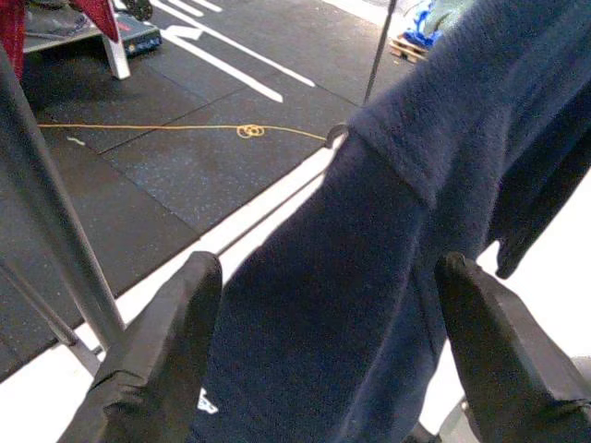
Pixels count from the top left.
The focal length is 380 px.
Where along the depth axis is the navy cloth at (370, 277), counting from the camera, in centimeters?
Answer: 10.0 cm
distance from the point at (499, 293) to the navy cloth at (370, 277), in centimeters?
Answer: 3.1 cm
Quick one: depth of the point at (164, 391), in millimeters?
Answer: 66 mm
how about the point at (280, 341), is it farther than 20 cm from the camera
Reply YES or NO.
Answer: NO
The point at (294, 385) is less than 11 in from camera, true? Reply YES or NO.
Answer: YES
